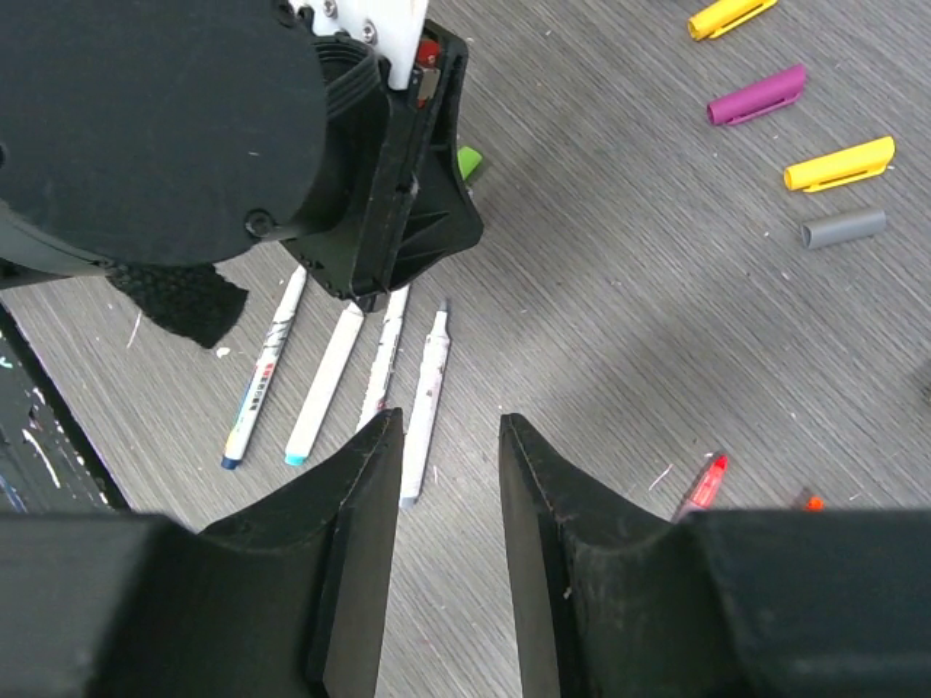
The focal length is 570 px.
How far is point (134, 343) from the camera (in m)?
0.364
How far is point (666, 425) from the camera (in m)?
0.276
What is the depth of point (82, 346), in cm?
37.6
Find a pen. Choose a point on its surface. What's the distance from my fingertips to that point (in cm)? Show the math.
Where the fingertips would meet: pixel (449, 424), depth ≈ 14.9 cm
Pen: pixel (418, 436), depth ≈ 30.4 cm
Ahead = object depth - fingertip depth = 30.4 - 14.9 = 15.5 cm
Right of the fingertips ≈ -1.9 cm
Down from the fingertips ≈ 2.5 cm
Distance = √(ahead² + right² + down²) = √(15.5² + (-1.9)² + 2.5²) = 15.8 cm
